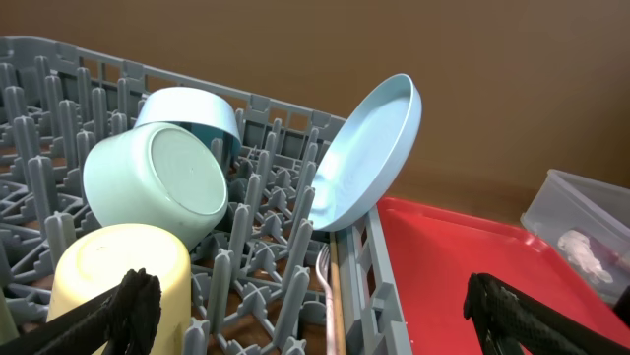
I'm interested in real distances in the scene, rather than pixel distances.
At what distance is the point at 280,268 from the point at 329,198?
0.101 metres

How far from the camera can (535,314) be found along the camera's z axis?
0.068 metres

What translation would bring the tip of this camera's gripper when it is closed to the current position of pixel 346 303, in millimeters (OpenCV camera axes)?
(26, 69, 168)

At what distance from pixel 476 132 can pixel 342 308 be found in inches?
20.90

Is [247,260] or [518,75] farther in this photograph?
[518,75]

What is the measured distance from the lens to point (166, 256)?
0.161 m

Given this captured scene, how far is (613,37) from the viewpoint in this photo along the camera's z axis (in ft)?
1.879

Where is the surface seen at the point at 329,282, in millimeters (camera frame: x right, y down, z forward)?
(13, 99, 304)

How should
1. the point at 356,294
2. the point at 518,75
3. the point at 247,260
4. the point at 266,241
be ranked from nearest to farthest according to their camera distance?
the point at 356,294 → the point at 247,260 → the point at 266,241 → the point at 518,75

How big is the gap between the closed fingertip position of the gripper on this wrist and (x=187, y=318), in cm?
10.4

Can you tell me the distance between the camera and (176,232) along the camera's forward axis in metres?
0.239

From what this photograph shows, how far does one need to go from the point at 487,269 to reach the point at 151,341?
43.4cm

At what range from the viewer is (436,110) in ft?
2.034

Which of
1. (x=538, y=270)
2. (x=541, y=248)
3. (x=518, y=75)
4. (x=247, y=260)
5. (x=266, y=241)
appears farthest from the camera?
(x=518, y=75)

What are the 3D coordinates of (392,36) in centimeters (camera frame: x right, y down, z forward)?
(13.1, -24.2, 54.5)

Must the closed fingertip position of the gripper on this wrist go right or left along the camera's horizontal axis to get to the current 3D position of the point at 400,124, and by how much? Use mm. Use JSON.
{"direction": "right", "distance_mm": 85}

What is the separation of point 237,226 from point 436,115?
504 mm

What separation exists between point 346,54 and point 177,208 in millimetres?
430

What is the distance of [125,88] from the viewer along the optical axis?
0.438 m

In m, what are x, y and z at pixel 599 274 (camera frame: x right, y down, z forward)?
(0.389, 0.131, 0.433)

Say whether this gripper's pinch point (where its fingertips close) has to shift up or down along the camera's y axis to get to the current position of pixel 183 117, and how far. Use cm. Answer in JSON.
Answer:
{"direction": "up", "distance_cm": 9.1}

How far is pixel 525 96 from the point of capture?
0.618 m

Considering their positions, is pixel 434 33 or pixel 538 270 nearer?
pixel 538 270

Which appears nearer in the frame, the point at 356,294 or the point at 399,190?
the point at 356,294

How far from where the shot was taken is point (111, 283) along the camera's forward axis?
14.0cm

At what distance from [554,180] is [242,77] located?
54.8 cm

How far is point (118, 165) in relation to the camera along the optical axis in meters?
0.220
